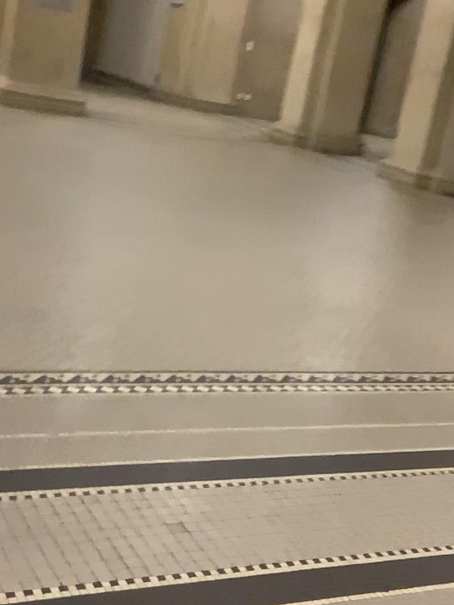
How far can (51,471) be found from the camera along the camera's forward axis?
2685 millimetres

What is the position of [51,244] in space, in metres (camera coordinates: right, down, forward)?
(-0.88, -0.29, 4.96)

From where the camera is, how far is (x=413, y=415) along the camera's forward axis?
3656mm

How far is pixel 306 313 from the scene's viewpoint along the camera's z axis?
469cm

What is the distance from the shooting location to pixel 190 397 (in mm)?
3414

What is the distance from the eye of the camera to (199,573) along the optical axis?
234 cm

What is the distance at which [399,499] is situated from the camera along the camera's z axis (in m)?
2.98

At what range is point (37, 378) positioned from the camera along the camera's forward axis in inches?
130

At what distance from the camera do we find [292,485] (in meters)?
2.91

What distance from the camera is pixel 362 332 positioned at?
4.55 m

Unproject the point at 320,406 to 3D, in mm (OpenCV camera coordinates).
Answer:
(336, 374, 3565)
